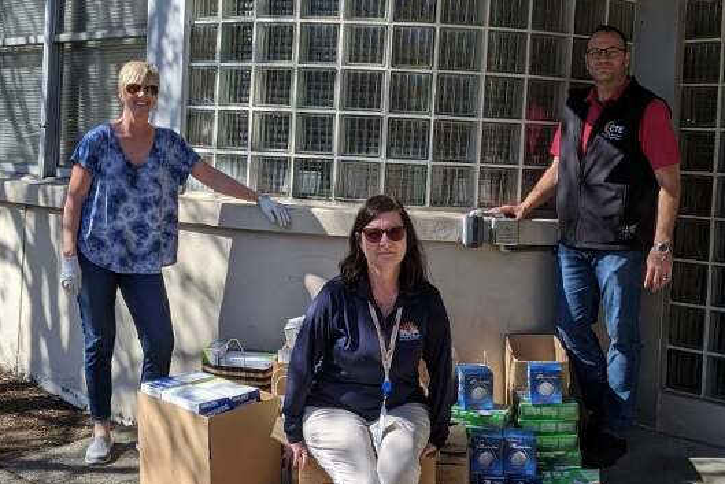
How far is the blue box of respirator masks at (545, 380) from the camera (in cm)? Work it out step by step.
Edge pixels: (545, 361), (545, 405)
True span ≈ 18.9 cm
Apparent span = 405 - 361 = 44 px
Focal length ≈ 1200 px
Depth = focal length × true span / apparent span = 1200 × 18.9 / 44 = 515.5 cm
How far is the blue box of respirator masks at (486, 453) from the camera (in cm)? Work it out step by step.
Edge pixels: (486, 429), (486, 476)
True span ≈ 19.5 cm
Apparent span = 476 - 429 = 47 px
Depth = focal length × true span / apparent span = 1200 × 19.5 / 47 = 497.9 cm
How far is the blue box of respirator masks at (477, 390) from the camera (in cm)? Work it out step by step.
Edge pixels: (476, 363), (476, 411)
True span ≈ 20.5 cm
Apparent span = 411 - 363 = 48 px
Depth = focal length × true span / apparent span = 1200 × 20.5 / 48 = 512.5 cm
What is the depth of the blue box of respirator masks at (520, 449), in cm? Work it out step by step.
Edge pixels: (520, 428), (520, 478)
True span ≈ 20.8 cm
Apparent span = 478 - 428 = 50 px
Depth = focal length × true span / apparent span = 1200 × 20.8 / 50 = 499.2 cm
